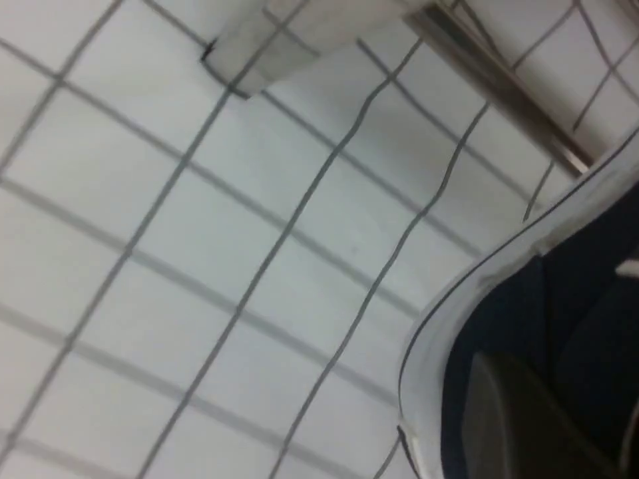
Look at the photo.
- Work out whether the spot at pixel [245, 338] or the spot at pixel [318, 20] is the more distant one.
(1) the spot at pixel [245, 338]
(2) the spot at pixel [318, 20]
- (1)
- Work out whether the spot at pixel [462, 199] or the spot at pixel [190, 340] is the more distant one.
(1) the spot at pixel [190, 340]
(2) the spot at pixel [462, 199]
- (2)
- Work out whether the spot at pixel [563, 170] or the spot at pixel [353, 52] is the more distant one.
(1) the spot at pixel [563, 170]
(2) the spot at pixel [353, 52]
- (1)
- i need the depth for the spot at pixel [405, 143]
(1) 15.4cm
(2) 26.5cm
(3) 45.6cm
- (2)
- Please determine how far apart the spot at pixel [462, 199] and the spot at pixel [405, 143] are.
(1) 1.2cm
(2) 2.2cm
(3) 4.0cm
- (3)
